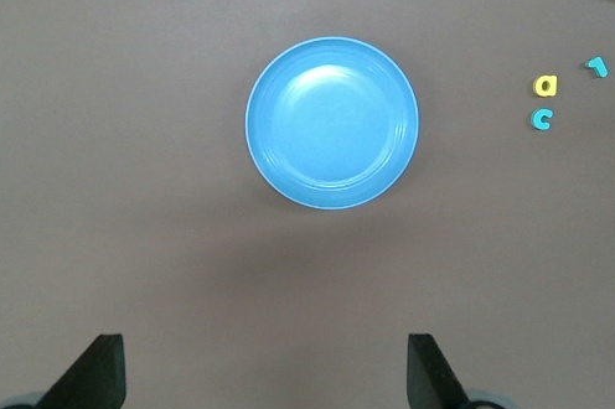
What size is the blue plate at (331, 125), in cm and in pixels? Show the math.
Actual span ≈ 19.8 cm
Edge pixels: (246, 123), (418, 123)
Apparent span = 418 − 246 = 172 px
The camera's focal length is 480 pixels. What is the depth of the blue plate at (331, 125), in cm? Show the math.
Depth = focal length × actual span ÷ apparent span = 480 × 19.8 ÷ 172 = 55.3 cm
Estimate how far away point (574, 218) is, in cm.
59.8
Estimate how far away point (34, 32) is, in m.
0.55
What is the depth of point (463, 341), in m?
0.62
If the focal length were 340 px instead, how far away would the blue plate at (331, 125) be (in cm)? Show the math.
Depth = focal length × actual span ÷ apparent span = 340 × 19.8 ÷ 172 = 39.1 cm
